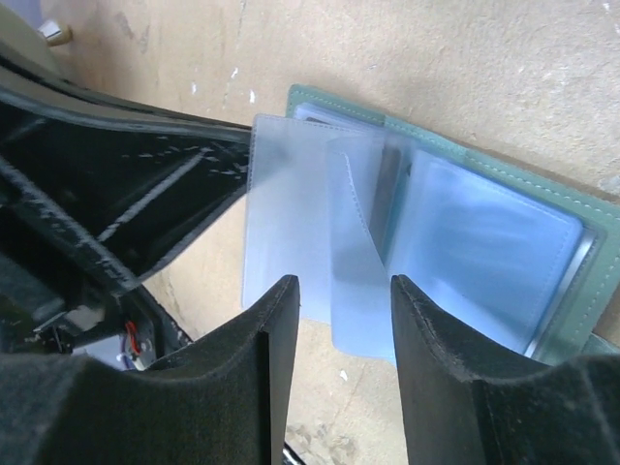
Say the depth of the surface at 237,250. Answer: 296 millimeters
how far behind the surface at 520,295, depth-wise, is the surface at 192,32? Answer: 149 millimeters
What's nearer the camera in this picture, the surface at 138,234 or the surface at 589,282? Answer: the surface at 589,282
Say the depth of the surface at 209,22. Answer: 261 millimeters
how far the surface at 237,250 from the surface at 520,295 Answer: 202 millimeters
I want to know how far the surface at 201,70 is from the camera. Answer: 282 millimeters
